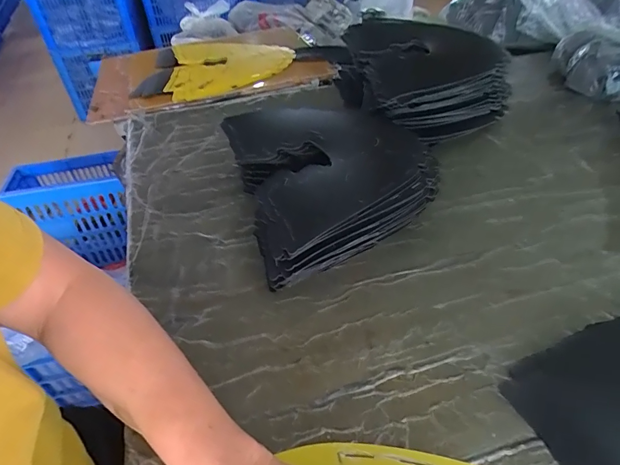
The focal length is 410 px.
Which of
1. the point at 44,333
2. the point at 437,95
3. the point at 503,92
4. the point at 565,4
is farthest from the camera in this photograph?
the point at 565,4

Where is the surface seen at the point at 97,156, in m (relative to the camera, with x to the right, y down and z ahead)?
(-0.668, -0.239, 1.283)

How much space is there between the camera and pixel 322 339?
37.4cm

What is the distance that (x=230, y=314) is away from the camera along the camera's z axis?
1.302 feet

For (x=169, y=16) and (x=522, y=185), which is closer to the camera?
(x=522, y=185)

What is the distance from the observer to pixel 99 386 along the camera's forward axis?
298 mm

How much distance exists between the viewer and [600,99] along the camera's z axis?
2.176ft

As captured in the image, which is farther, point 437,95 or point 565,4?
point 565,4

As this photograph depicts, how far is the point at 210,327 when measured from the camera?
15.20 inches

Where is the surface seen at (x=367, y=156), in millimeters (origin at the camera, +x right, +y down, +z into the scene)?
(64, -85, 452)

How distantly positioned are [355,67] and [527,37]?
1.374ft

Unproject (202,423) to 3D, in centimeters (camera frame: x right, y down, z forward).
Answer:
(-7.1, 12.7, 27.2)

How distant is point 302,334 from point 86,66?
2.10 meters

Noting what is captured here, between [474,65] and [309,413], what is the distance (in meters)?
0.54

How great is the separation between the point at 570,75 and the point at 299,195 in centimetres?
56.3

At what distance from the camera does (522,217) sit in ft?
1.61

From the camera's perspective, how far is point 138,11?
6.391 ft

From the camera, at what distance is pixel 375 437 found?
0.31 m

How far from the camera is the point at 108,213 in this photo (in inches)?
36.15

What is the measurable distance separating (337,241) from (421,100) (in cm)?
27.4

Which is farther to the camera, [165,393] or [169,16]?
[169,16]

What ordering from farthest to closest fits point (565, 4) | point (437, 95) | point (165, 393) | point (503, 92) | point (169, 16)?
point (169, 16) > point (565, 4) > point (503, 92) > point (437, 95) > point (165, 393)

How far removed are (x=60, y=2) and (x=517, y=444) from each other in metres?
2.26
